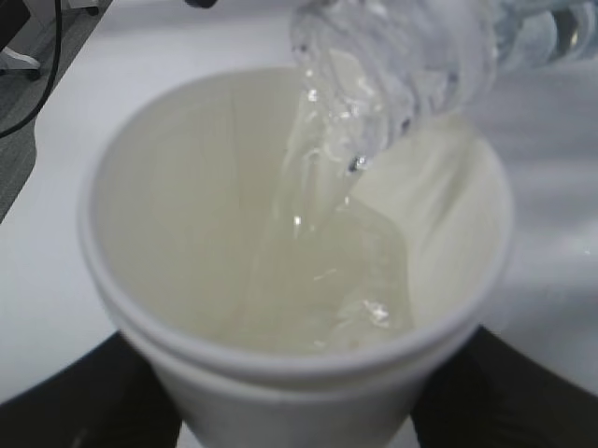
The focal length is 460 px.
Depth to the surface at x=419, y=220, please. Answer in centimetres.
10.7 cm
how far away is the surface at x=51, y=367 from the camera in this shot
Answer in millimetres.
204 mm
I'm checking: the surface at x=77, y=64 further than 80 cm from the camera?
no
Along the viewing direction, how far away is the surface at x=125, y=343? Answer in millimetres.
85 mm
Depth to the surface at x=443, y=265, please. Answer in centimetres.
9.6 cm
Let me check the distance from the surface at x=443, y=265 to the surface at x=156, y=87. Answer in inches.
11.5 in
